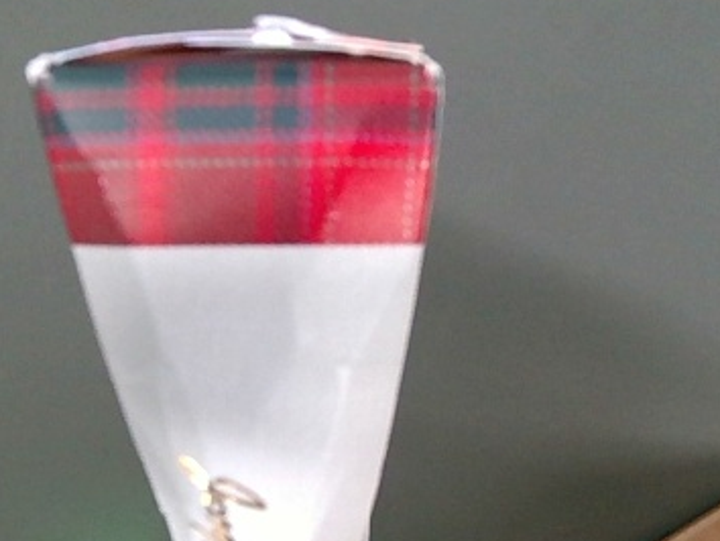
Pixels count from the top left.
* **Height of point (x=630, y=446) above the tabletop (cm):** 0
